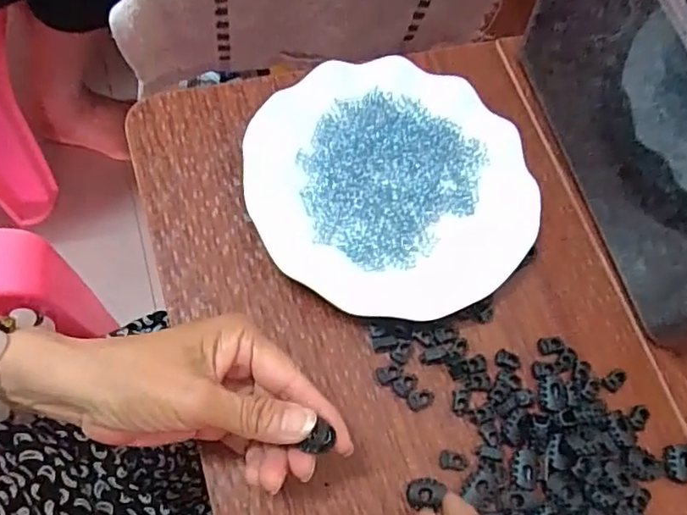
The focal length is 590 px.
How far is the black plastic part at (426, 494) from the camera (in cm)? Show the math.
Opposite edges: (404, 492), (447, 492)
True size ~ 2.4 cm
Size in pixels = 447 - 404 = 43 px
Distance from the camera = focal length * true size / size in pixels = 590 * 2.4 / 43 = 32.9 cm
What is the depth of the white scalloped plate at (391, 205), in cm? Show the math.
Opposite edges: (244, 192), (540, 192)
True size ~ 19.3 cm
Size in pixels = 540 - 244 = 296 px
Distance from the camera = focal length * true size / size in pixels = 590 * 19.3 / 296 = 38.5 cm
